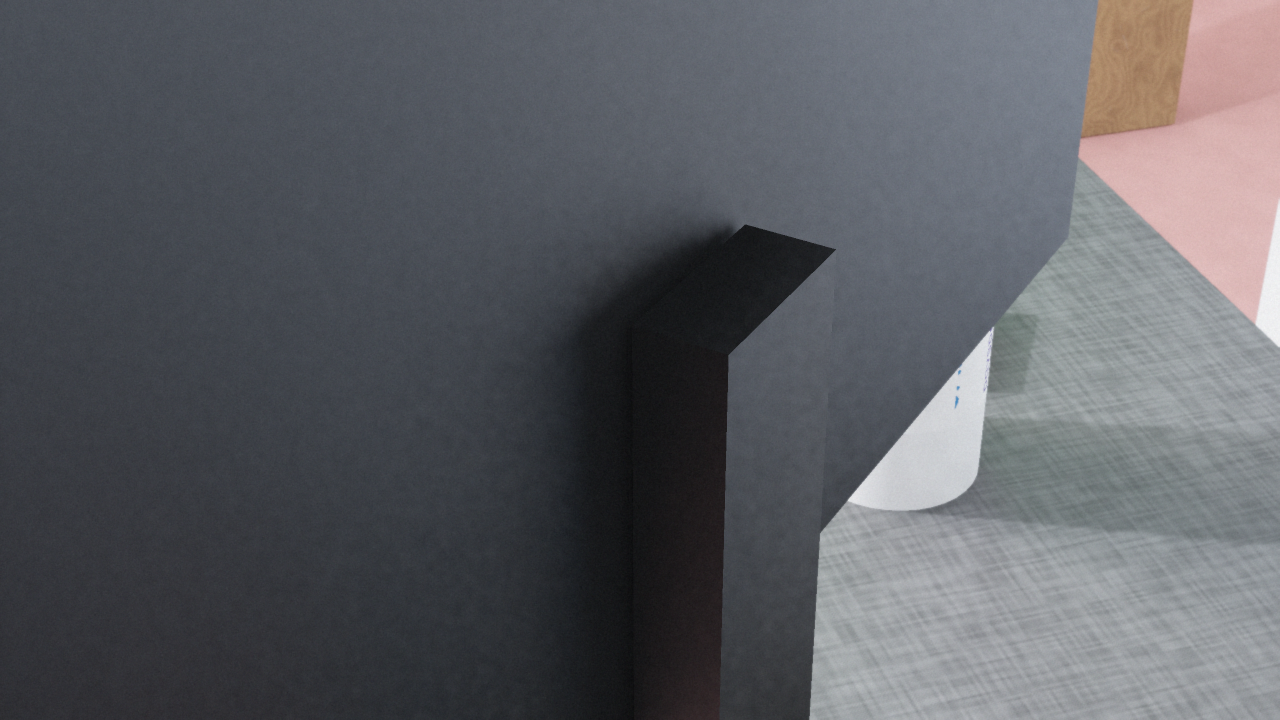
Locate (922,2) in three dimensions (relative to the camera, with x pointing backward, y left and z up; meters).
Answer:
(-0.574, -0.079, 0.100)

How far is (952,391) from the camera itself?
84.3 cm

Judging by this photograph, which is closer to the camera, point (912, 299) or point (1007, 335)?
point (912, 299)

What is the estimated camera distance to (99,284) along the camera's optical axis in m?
0.306

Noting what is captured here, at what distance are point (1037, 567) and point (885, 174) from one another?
0.992 feet

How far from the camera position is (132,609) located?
33.5 centimetres

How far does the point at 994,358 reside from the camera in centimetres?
97.2

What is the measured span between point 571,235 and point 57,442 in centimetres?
14.9

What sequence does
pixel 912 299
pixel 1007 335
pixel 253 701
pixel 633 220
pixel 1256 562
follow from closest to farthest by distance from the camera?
pixel 253 701 → pixel 633 220 → pixel 912 299 → pixel 1256 562 → pixel 1007 335

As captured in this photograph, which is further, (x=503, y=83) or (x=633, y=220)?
(x=633, y=220)

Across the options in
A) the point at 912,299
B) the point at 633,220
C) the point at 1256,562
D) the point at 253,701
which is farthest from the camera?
the point at 1256,562

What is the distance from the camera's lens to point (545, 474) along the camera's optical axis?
45.1 centimetres

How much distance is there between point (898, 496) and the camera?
86.7cm

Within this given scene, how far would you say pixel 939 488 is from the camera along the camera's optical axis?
86.9 centimetres

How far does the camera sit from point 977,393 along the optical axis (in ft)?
2.810

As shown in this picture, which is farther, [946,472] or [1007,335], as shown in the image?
[1007,335]

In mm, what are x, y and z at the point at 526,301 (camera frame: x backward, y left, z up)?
(-422, 23, 12)

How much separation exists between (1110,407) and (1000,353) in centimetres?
6.4

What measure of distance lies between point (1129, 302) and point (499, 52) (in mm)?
685

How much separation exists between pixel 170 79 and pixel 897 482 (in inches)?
23.27

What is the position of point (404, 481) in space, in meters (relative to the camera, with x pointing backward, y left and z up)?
(-0.399, 0.046, -0.024)

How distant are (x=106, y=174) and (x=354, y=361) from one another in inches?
3.19

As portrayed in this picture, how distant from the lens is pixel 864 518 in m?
0.866
